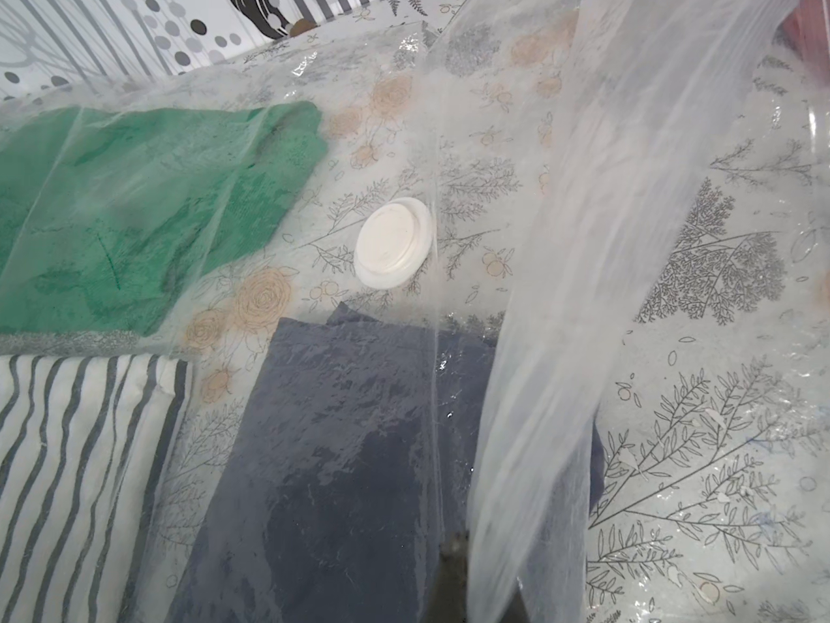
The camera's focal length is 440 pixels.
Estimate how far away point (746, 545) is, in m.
0.189
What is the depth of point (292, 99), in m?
0.360
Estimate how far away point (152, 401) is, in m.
0.271
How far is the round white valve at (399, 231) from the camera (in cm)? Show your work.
Physical size ≈ 6.5 cm
Edges: (371, 288), (416, 198)
Apparent size = √((416 - 371)² + (288 - 198)²) = 101 px
Distance from the camera = focal length × physical size / apparent size = 440 × 6.5 / 101 = 28.3 cm
